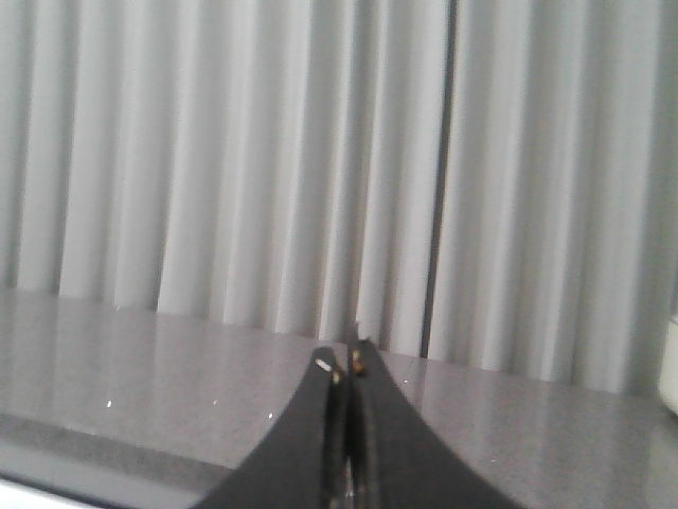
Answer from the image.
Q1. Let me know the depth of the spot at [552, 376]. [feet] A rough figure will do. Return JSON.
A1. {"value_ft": 4}

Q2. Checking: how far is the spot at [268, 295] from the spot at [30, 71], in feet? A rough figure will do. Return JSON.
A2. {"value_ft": 3}

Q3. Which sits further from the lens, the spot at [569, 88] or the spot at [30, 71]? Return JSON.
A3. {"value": "spot at [30, 71]"}

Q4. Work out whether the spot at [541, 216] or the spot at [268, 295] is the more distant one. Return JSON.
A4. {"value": "spot at [268, 295]"}

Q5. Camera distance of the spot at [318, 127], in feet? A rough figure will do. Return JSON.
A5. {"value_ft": 4}

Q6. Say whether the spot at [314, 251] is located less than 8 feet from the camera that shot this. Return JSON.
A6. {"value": true}

